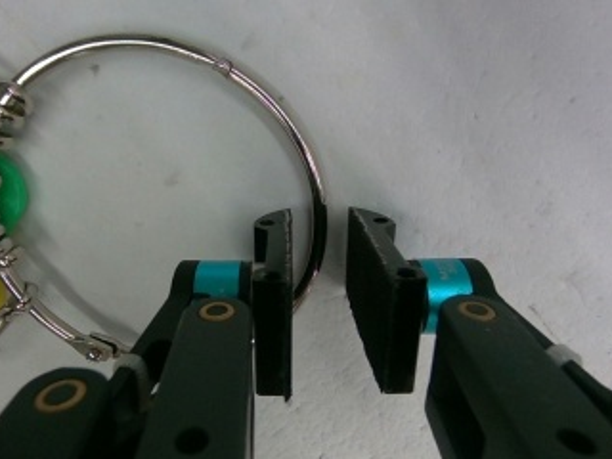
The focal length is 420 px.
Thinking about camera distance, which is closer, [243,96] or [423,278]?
[423,278]

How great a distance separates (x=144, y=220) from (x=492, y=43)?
93 millimetres

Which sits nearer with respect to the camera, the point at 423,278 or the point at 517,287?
the point at 423,278

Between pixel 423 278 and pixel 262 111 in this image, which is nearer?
pixel 423 278

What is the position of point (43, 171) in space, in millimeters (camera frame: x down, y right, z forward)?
(-15, -69, 103)

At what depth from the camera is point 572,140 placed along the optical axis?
0.101 metres

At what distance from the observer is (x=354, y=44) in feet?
0.312

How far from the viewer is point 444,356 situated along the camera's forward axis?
65mm

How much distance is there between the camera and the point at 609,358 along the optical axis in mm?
117

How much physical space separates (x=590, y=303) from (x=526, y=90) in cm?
5.8

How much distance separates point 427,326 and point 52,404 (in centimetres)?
5.8

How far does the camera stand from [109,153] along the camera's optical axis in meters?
0.102

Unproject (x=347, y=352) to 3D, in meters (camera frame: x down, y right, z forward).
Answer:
(0.035, 0.011, 0.118)

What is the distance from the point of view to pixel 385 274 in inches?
2.82

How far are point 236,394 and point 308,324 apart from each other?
0.226ft

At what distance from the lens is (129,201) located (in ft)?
0.346

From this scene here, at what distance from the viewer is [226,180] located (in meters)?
0.104

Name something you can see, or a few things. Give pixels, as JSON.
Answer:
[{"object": "large silver metal key ring", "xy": [159, 163]}]
